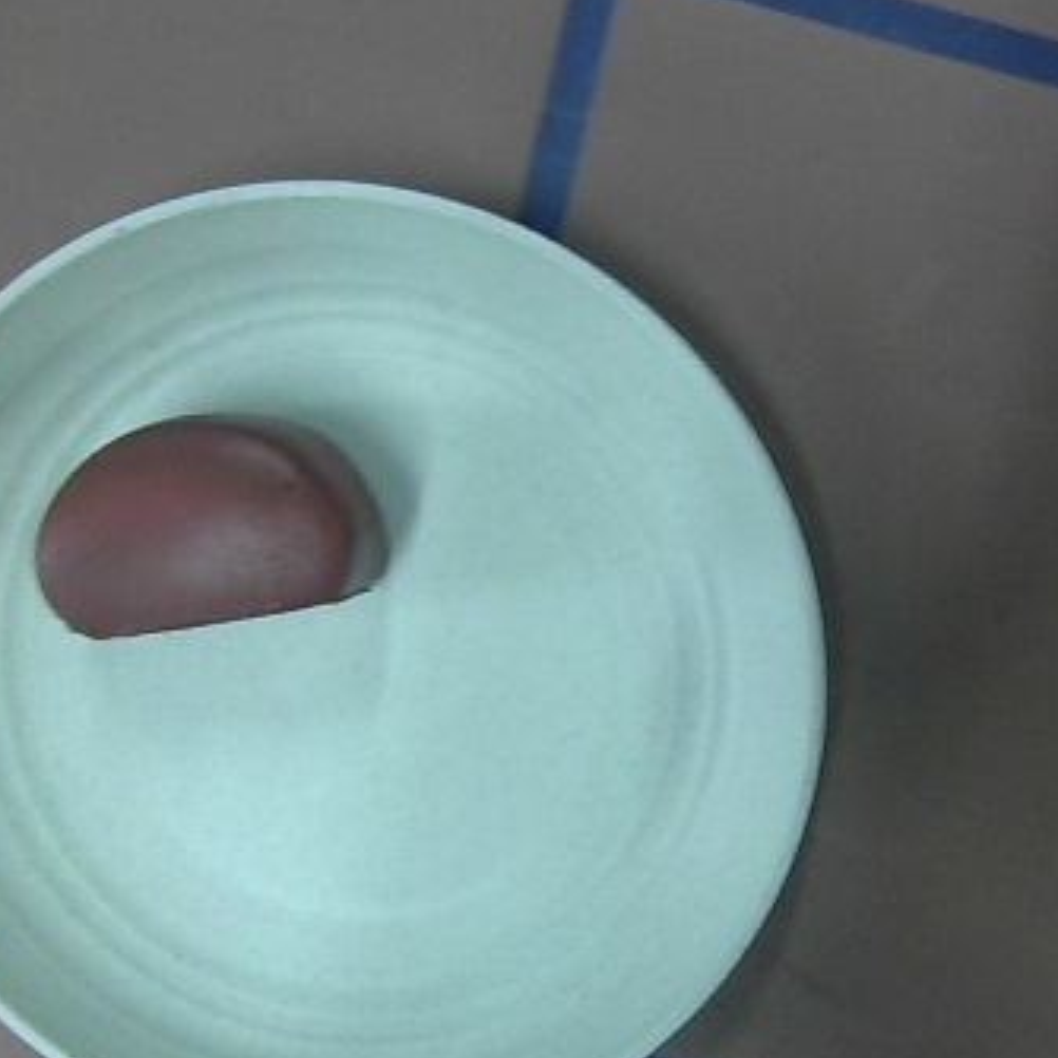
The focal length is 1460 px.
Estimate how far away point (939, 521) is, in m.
0.32
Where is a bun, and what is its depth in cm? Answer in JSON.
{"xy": [204, 524], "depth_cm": 27.8}
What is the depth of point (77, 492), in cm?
28.1
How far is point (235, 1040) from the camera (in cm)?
31.7
